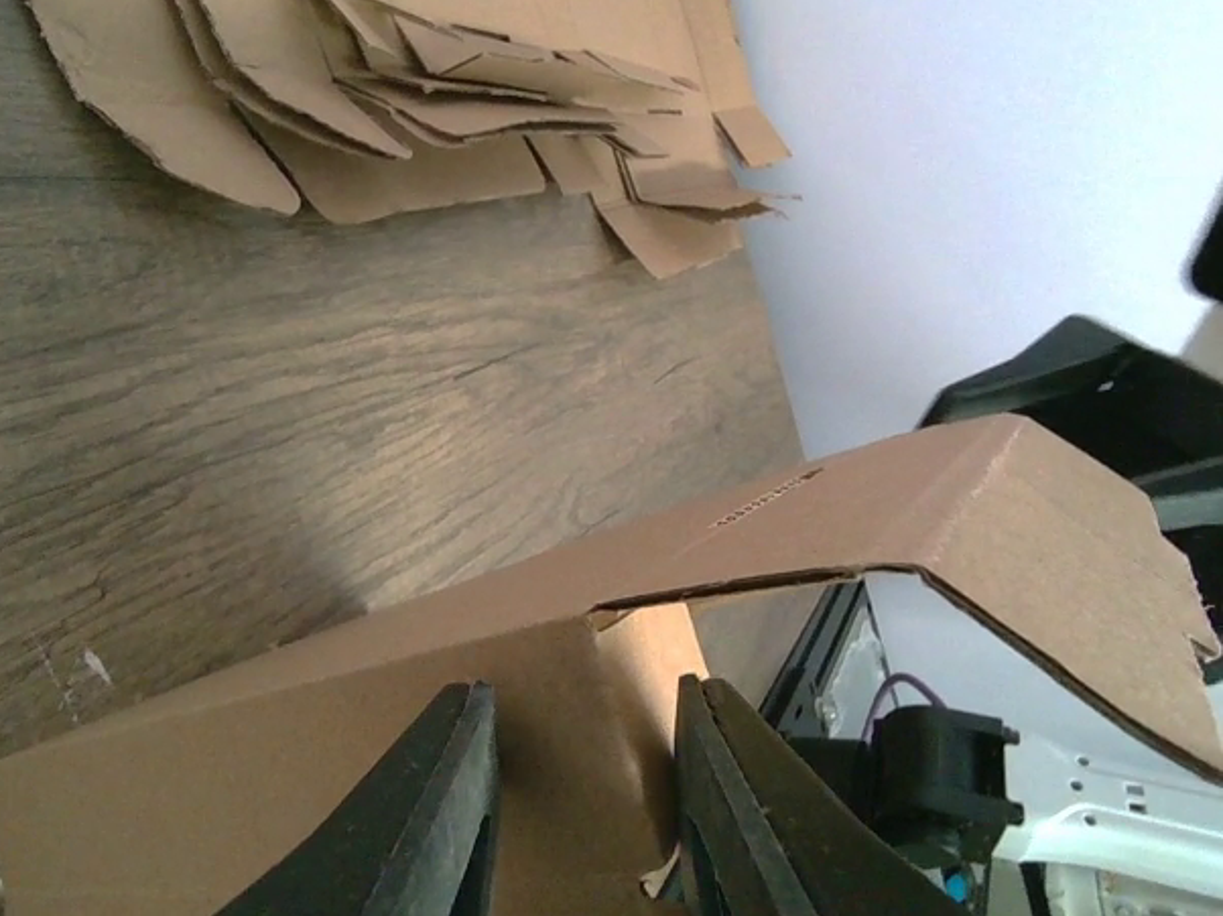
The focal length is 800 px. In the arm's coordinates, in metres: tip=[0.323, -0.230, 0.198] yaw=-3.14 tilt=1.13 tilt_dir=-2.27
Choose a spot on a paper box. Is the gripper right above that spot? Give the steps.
Paper box: at (151, 813)
Going straight down, the gripper lands at: (554, 729)
Gap right in the image ≈ 0.007 m (measured parallel to the ground, though from here the point appears left of the landing spot)
Gap up in the image ≈ -0.017 m
Image right, in the arm's axes = (cos(yaw), sin(yaw)) = (cos(-3.14), sin(-3.14)) = (-1.000, -0.002)
Image up, in the arm's axes = (-sin(yaw), cos(yaw)) = (0.002, -1.000)
Move = gap right × image right + gap up × image up = 0.007 × (-1.000, -0.002) + (-0.017) × (0.002, -1.000) = (-0.007, 0.017) m
New position = tip + move = (0.323, -0.230) + (-0.007, 0.017) = (0.316, -0.213) m
Length of the move = √((-0.007)² + 0.017²) = 0.018 m
Lined up (within 0.02 m)? 0.018 < 0.02, so yes
